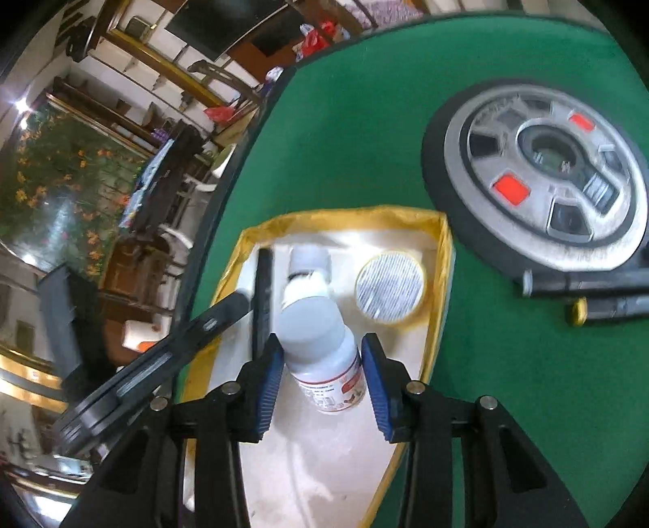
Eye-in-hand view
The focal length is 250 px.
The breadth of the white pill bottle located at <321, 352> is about 0.03 m.
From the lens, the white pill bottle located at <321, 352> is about 0.10 m away.
